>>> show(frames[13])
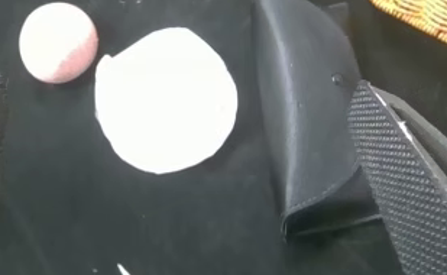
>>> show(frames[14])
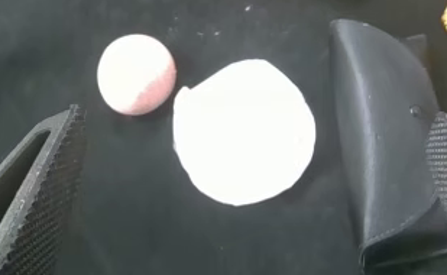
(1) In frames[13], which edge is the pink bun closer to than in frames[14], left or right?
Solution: left
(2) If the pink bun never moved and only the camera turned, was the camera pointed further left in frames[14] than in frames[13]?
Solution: yes
